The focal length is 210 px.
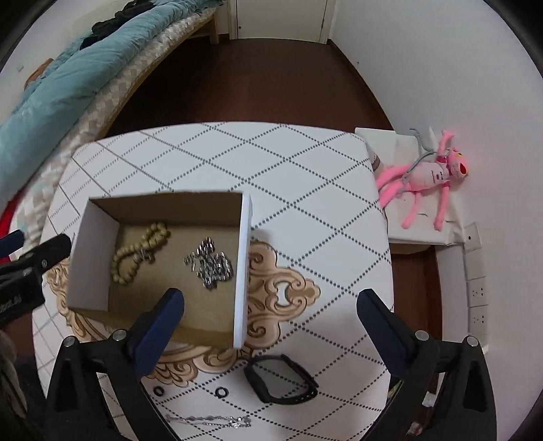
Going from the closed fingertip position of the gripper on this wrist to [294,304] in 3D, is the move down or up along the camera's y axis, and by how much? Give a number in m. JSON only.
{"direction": "down", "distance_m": 0.038}

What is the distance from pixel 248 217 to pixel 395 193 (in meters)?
0.542

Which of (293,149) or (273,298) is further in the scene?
(293,149)

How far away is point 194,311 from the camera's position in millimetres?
192

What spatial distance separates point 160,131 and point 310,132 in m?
0.237

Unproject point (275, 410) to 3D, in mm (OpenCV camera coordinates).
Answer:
(6, 188, 158)

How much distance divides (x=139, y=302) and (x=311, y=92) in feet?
4.149

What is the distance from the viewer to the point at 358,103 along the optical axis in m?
1.010

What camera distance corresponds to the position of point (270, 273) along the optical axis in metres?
0.211

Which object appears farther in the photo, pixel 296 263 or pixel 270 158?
pixel 270 158

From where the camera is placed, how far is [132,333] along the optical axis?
2.46 inches

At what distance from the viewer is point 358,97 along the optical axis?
1.032 metres

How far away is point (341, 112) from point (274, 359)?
3.812ft

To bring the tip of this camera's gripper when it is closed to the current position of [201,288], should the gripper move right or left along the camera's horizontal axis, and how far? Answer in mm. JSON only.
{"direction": "left", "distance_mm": 71}

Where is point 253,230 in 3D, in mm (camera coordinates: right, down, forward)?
(-18, 0, 226)

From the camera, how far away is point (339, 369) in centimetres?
17.6

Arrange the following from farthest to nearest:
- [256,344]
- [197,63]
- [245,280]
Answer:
1. [197,63]
2. [256,344]
3. [245,280]

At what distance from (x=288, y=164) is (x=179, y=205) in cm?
14.7

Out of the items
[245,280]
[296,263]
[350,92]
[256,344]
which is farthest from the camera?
[350,92]

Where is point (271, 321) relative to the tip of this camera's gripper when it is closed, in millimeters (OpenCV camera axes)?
(0, 53, 65)

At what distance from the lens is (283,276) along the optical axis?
0.691 ft

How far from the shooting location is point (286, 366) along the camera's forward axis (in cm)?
17.8

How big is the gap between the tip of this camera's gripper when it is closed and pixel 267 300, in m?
0.080

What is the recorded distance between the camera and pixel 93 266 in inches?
6.45

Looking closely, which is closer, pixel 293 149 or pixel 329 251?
pixel 329 251

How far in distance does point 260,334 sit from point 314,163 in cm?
21.6

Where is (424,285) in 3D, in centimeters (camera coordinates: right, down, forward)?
(60.5, 21.5, 63.5)
